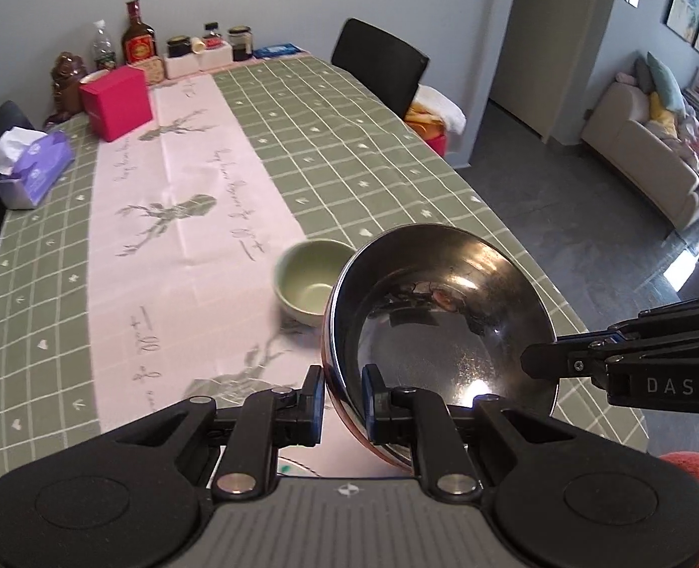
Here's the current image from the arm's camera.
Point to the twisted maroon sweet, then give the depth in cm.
This photo doesn't show any twisted maroon sweet.

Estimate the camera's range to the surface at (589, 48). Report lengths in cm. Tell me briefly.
Approximately 162.9 cm.

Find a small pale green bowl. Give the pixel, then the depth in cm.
(311, 281), 41.4 cm

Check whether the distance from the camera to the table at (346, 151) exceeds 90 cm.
No.

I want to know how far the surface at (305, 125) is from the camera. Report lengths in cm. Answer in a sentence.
The depth is 66.2 cm.

